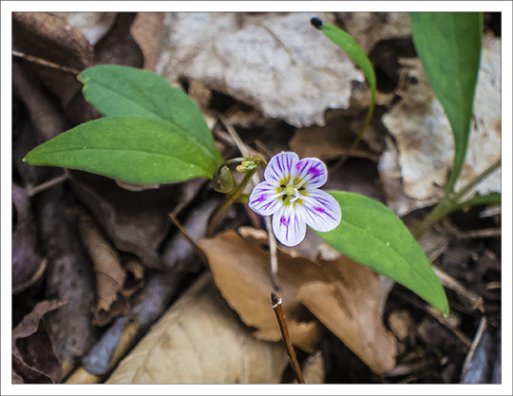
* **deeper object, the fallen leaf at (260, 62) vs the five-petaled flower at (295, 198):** fallen leaf
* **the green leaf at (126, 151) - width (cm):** 1.0
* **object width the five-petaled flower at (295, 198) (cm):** 1.3
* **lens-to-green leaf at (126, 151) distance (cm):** 8.5
